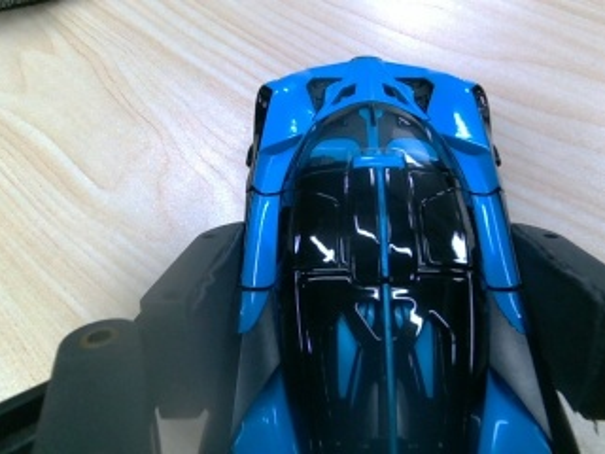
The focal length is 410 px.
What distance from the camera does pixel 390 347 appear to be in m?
0.071

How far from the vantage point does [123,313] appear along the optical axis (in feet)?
0.412

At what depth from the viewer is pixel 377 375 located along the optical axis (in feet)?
0.228

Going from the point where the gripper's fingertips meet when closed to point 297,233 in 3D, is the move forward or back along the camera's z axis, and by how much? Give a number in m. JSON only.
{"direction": "back", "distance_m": 0.029}

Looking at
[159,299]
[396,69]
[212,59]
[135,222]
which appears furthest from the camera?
[212,59]

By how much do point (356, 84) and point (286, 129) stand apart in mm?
22

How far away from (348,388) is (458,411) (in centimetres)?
1.9

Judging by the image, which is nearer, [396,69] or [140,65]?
[396,69]

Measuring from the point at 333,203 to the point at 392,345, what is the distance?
1.16 inches

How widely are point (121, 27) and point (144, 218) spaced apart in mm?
105

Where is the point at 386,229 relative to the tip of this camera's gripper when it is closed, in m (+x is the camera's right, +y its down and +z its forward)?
(-0.002, -0.006, -0.033)

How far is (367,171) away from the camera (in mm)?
84

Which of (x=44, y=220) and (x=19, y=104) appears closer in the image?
(x=44, y=220)

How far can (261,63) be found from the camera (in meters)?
0.167

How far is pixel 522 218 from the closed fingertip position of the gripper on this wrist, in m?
0.051

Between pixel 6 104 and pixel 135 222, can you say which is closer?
pixel 135 222

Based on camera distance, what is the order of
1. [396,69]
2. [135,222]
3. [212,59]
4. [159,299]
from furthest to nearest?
[212,59], [135,222], [396,69], [159,299]

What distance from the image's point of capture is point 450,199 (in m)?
0.082

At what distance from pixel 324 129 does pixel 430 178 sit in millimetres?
27

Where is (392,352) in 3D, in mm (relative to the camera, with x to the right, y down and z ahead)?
(16, 22, 70)

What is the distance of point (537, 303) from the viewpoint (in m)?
0.074

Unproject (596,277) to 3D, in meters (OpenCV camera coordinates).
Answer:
(0.049, 0.008, 0.064)

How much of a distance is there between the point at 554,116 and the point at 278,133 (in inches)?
4.02

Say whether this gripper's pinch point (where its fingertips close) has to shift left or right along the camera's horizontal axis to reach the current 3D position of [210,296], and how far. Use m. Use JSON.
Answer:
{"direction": "left", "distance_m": 0.034}

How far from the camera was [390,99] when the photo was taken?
0.321ft

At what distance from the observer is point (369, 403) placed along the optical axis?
0.223ft

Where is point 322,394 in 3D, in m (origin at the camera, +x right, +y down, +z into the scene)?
(0.004, 0.029, 0.071)
